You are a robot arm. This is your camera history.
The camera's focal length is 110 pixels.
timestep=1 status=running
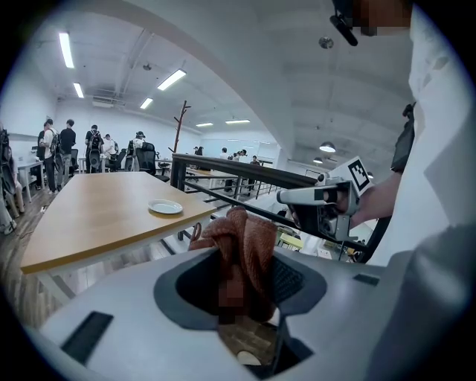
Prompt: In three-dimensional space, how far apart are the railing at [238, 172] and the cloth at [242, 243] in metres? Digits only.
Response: 0.58

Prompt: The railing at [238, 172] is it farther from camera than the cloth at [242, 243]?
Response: yes

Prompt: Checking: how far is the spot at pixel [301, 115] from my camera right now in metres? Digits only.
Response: 3.14

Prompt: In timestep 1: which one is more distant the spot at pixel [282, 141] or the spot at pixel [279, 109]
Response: spot at pixel [282, 141]

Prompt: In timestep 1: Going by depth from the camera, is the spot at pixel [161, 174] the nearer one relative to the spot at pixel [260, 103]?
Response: no

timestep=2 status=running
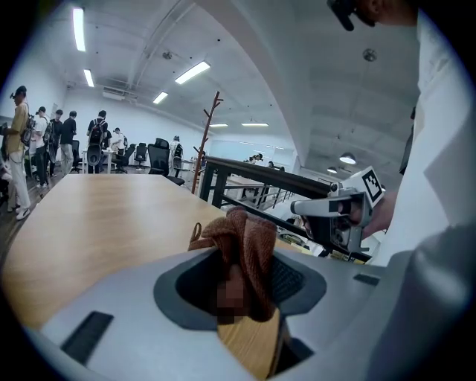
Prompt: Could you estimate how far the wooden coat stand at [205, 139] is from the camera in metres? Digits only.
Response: 1.07

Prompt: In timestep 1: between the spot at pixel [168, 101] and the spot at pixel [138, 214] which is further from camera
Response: spot at pixel [168, 101]

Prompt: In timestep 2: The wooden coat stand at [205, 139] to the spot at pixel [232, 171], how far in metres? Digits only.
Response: 0.64

